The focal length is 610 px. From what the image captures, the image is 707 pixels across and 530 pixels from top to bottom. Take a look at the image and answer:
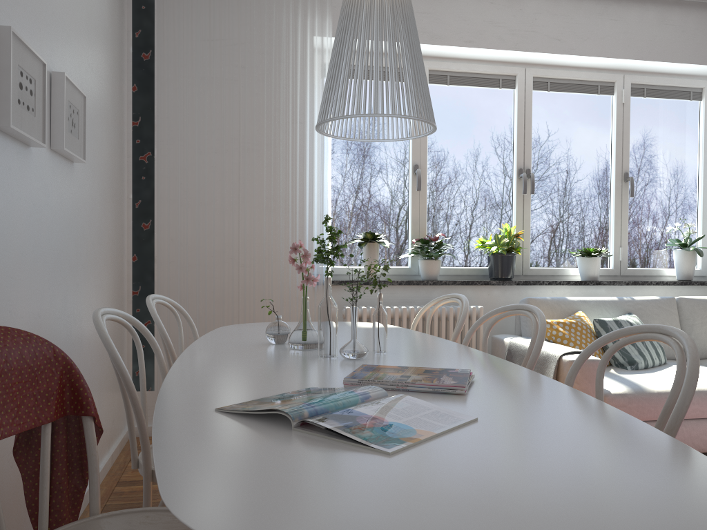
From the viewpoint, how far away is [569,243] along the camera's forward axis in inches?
174

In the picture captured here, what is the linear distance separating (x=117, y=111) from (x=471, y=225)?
2.37 metres

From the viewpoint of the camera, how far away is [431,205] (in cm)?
421

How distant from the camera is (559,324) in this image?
11.3 feet

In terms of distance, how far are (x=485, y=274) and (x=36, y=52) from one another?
3063 millimetres

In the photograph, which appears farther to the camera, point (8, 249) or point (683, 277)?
point (683, 277)

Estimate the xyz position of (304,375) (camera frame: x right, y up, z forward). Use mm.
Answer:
(-121, -245, 1497)

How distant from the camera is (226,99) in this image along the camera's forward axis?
3.61 metres

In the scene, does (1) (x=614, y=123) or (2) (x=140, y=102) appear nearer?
(2) (x=140, y=102)

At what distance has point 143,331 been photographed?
186 cm

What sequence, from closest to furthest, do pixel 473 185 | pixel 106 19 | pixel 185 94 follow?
1. pixel 106 19
2. pixel 185 94
3. pixel 473 185

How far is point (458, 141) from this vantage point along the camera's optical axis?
4.24 m

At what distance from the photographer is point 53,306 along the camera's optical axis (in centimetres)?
220

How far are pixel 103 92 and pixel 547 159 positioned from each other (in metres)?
2.95

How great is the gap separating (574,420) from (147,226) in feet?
10.1

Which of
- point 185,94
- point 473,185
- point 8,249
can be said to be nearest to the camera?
point 8,249

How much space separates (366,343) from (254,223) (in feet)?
5.89

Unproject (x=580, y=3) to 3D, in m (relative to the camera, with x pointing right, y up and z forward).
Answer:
(1.52, 1.83, 4.10)

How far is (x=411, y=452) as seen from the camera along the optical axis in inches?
35.5

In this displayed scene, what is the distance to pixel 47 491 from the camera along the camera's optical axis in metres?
1.21

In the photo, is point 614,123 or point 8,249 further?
point 614,123

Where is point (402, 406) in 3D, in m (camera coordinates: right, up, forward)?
(0.09, -0.24, 1.12)

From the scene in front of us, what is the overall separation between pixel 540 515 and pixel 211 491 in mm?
387
